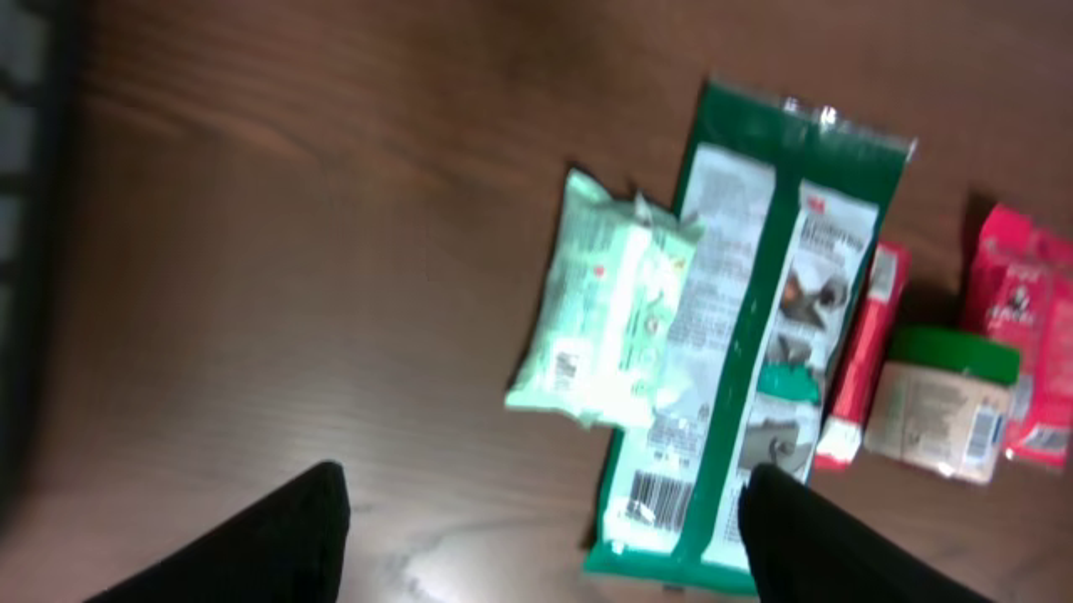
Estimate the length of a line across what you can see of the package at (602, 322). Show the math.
Actual size ≈ 13.0 cm
Endpoints: (576, 419), (638, 195)
Size in the image = √((638 - 576)² + (419 - 195)²) = 232 px
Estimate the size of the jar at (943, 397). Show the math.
Actual size ≈ 8.2 cm
Endpoints: (925, 467), (960, 333)
Size in the image = √((960 - 925)² + (467 - 333)²) = 138 px
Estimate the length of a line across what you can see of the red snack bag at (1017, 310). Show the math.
Actual size ≈ 17.6 cm
Endpoints: (1017, 213), (1017, 458)
Size in the image = 458 - 213 = 245 px
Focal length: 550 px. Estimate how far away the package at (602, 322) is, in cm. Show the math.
Depth = focal length × actual size / size in the image = 550 × 13.0 / 232 = 30.8 cm
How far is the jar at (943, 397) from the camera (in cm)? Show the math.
Depth = focal length × actual size / size in the image = 550 × 8.2 / 138 = 32.7 cm
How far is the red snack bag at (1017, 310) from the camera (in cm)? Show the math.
Depth = focal length × actual size / size in the image = 550 × 17.6 / 245 = 39.5 cm
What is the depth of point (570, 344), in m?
0.294
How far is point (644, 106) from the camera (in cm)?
32.3
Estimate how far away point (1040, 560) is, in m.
0.406
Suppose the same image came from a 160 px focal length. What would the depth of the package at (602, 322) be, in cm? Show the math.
Depth = focal length × actual size / size in the image = 160 × 13.0 / 232 = 9.0 cm
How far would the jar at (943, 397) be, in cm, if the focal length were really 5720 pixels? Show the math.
Depth = focal length × actual size / size in the image = 5720 × 8.2 / 138 = 339.9 cm
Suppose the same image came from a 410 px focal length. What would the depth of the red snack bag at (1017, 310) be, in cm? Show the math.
Depth = focal length × actual size / size in the image = 410 × 17.6 / 245 = 29.5 cm
